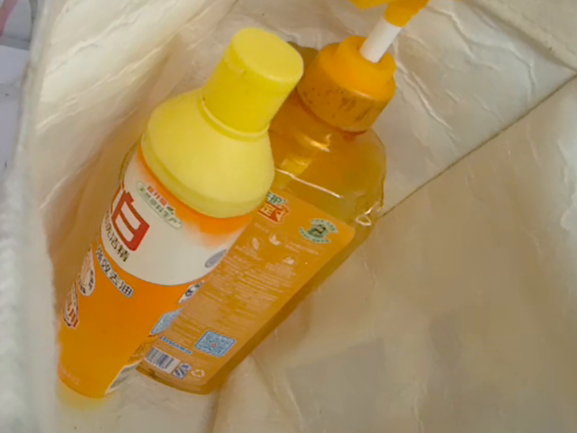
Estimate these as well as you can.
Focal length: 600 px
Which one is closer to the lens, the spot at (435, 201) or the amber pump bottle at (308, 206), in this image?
It looks like the amber pump bottle at (308, 206) is nearer.

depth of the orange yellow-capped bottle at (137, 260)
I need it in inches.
The orange yellow-capped bottle at (137, 260) sits about 9.9 in away.

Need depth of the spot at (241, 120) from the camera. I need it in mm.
I'd say 224 mm.

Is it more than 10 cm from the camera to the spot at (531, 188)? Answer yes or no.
yes

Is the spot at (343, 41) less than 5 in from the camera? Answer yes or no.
no

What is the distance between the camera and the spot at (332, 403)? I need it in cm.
Close to 35.7 cm.

